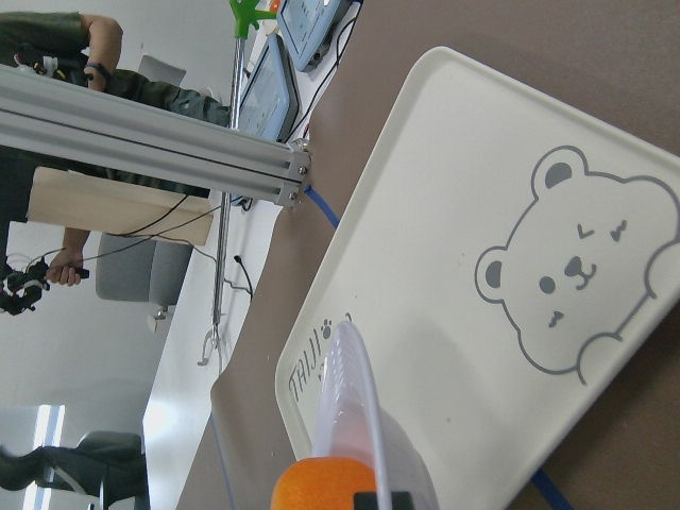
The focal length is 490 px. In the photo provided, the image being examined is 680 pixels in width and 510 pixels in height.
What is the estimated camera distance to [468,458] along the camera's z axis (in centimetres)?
29.2

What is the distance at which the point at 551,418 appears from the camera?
0.25 metres

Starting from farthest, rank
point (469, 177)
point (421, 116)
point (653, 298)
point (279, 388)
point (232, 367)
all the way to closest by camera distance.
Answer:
point (232, 367) > point (279, 388) > point (421, 116) > point (469, 177) > point (653, 298)

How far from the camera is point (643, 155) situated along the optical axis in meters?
0.23

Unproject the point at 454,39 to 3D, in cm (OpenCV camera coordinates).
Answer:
(8.5, -15.8, 36.3)

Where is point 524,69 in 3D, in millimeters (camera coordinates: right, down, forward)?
(113, -113, 300)

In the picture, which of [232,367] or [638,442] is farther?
[232,367]

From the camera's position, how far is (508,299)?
28.2 cm

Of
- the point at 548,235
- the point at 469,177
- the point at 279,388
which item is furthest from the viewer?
the point at 279,388

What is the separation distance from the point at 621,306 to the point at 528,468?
0.10 m

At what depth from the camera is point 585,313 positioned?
24.2 cm

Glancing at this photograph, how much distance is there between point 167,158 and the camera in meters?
0.49

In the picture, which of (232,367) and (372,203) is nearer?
(372,203)

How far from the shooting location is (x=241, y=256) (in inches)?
32.28

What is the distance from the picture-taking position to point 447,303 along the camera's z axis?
1.063 ft

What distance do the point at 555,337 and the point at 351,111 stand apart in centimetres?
30.8

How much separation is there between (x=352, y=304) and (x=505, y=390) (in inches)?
6.77

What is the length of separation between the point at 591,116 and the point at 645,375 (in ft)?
0.42

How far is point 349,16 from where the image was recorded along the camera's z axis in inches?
22.92

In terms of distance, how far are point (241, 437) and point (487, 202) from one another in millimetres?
447

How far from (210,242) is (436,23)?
687mm

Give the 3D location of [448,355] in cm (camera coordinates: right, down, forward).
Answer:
(7.0, 6.6, 31.7)

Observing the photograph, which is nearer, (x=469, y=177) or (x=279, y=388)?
(x=469, y=177)
